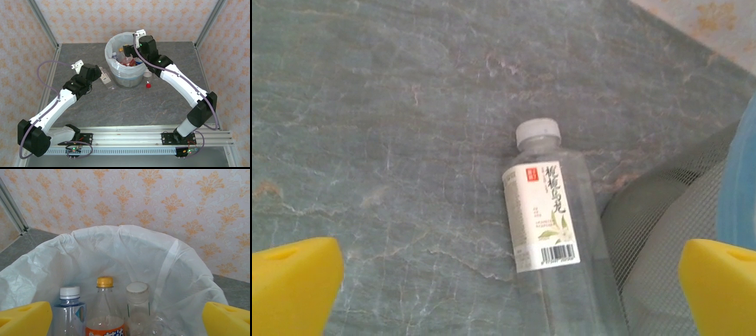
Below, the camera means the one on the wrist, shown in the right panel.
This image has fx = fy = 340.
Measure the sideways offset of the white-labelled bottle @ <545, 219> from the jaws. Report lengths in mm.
27 mm right, more or less.
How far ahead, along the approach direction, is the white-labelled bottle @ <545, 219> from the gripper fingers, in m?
0.136 m in the pointing direction.
